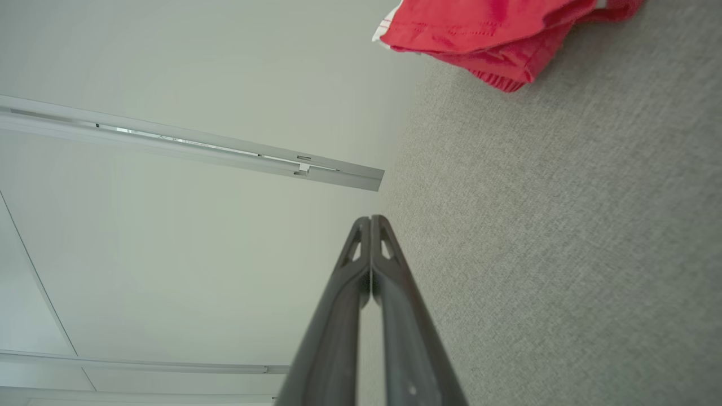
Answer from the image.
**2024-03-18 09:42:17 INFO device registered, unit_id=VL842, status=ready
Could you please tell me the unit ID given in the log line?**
The unit ID in the log line is VL842.

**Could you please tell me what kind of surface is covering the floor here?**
Grey carpet.

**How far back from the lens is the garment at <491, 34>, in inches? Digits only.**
5.2

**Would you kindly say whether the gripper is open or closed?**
The gripper looks closed, with its fingertips together.

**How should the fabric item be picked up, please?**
Gently pinch a raised fold of the red cloth and lift it slowly so that it doesn't slip or snag.

